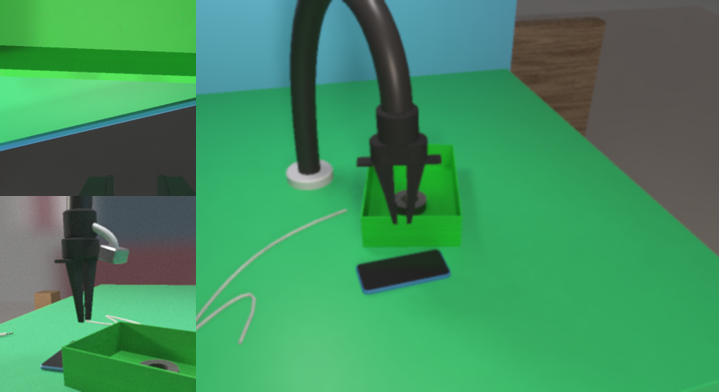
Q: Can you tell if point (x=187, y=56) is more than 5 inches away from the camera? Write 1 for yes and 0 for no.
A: 1
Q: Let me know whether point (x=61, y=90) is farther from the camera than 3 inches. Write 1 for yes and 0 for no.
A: 1
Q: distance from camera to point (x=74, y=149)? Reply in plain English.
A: Its depth is about 7.3 inches.
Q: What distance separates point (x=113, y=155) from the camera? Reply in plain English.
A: About 7.3 inches.
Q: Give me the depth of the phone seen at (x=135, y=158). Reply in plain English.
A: Its depth is about 7.3 inches.
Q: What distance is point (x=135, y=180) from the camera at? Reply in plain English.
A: The depth is 7.4 inches.
